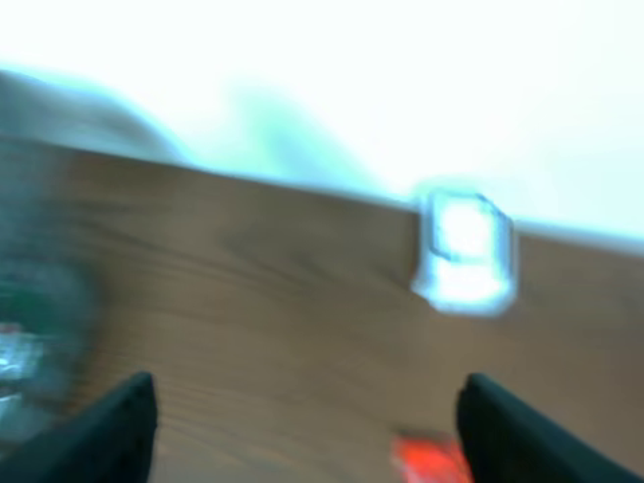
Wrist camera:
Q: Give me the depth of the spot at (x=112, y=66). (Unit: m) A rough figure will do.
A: 0.46 m
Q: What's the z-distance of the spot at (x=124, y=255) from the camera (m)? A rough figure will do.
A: 0.53 m
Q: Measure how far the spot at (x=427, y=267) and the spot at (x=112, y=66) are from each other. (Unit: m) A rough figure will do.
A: 0.43 m
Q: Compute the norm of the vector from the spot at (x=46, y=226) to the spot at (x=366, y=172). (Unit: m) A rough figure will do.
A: 0.41 m
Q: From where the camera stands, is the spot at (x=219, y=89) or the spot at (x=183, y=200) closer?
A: the spot at (x=219, y=89)
